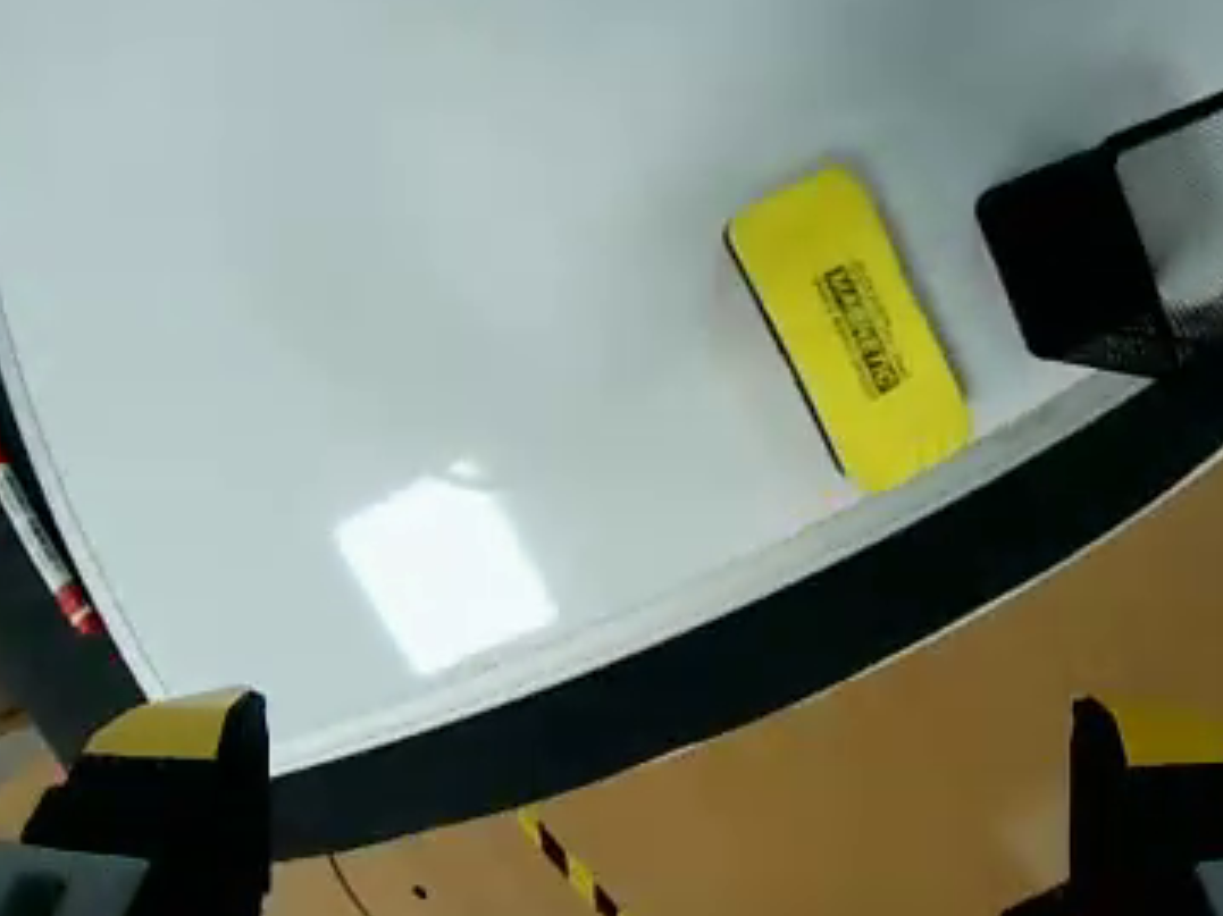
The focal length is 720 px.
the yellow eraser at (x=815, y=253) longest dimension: 10.8 cm
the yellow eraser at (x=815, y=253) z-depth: 23.5 cm
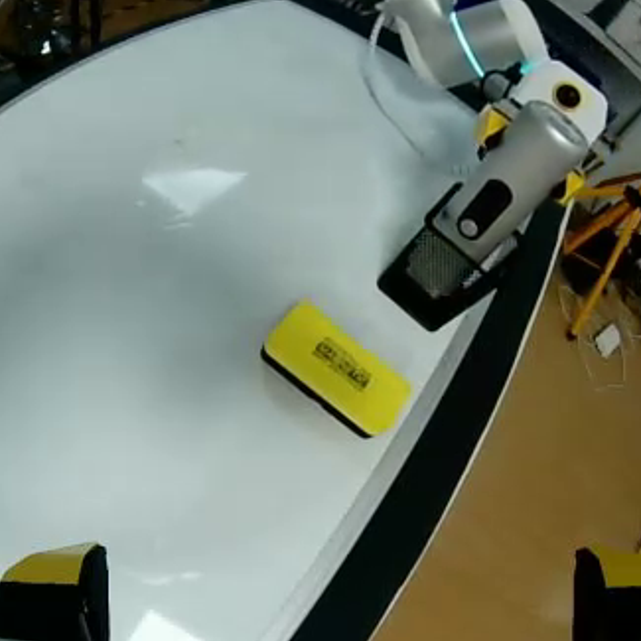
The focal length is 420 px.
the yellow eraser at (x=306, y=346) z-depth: 29.9 cm
